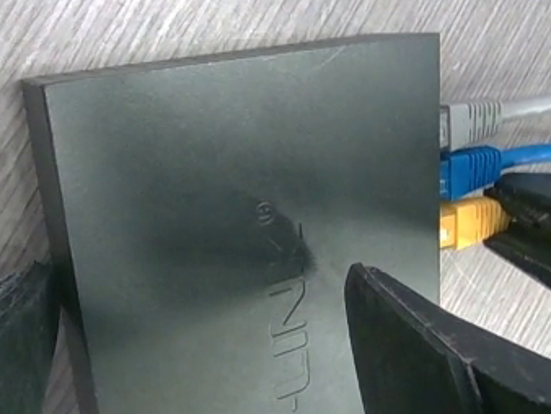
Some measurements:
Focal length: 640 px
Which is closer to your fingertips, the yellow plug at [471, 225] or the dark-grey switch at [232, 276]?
the dark-grey switch
